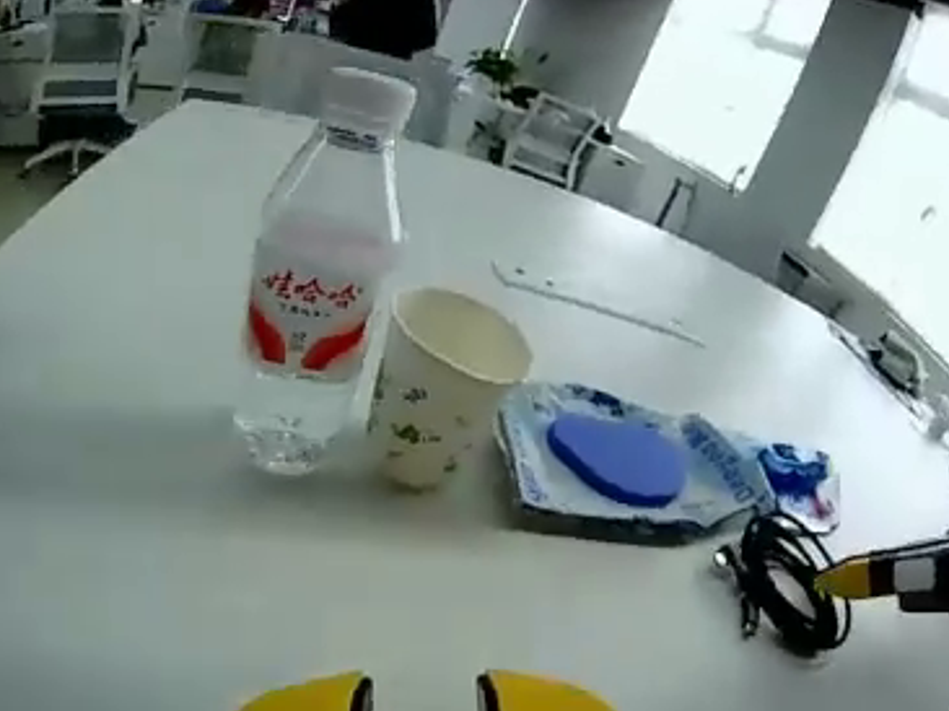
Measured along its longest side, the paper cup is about 9.5 centimetres.
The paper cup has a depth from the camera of 23.0 centimetres.
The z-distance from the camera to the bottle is 17.6 centimetres.
